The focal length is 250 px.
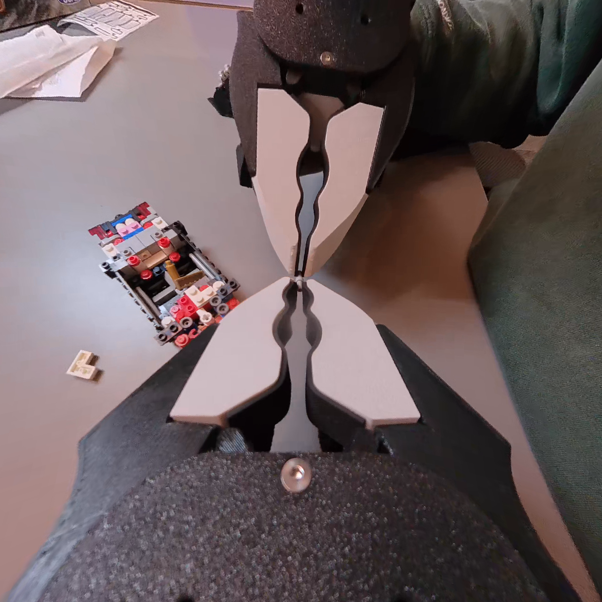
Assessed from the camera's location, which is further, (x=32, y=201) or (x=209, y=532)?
(x=32, y=201)

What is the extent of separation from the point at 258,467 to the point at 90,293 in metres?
0.215

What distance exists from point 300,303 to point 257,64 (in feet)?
0.456

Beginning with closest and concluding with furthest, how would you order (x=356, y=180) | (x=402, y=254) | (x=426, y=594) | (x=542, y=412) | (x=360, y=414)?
(x=426, y=594) < (x=360, y=414) < (x=356, y=180) < (x=542, y=412) < (x=402, y=254)

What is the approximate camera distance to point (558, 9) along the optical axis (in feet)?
0.672

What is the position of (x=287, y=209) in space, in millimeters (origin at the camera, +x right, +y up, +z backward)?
(-7, 48, -134)

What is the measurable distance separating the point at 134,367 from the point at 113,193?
175 mm

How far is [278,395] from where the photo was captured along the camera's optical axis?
70 mm

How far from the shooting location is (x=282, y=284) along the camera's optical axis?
0.118 metres

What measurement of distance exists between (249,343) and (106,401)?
141 mm

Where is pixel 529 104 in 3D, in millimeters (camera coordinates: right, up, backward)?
(220, 190, -244)

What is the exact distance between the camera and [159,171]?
10.11 inches

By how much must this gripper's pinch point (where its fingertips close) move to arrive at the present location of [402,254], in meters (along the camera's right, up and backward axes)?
(0.092, 0.032, -0.082)

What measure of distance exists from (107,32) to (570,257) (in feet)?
2.049

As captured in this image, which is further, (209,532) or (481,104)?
(481,104)

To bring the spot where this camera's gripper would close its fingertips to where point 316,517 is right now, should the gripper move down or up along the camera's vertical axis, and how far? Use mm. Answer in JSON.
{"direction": "down", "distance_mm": 47}

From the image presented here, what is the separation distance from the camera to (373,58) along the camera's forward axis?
11.9 cm

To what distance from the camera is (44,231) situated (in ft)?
0.714

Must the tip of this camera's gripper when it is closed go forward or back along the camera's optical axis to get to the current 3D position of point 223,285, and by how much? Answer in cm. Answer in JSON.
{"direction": "forward", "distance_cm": 3.6}

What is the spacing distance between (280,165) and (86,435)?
18.5 centimetres

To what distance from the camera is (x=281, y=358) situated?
0.261 feet

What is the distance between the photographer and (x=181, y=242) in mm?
197

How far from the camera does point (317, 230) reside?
0.135m

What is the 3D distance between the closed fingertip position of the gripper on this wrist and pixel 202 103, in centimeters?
31.4

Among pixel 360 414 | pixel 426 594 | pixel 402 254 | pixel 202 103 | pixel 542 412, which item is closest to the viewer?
pixel 426 594

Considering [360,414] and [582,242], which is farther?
[582,242]

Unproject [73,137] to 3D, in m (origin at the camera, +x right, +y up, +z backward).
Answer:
(-0.247, 0.178, -0.274)
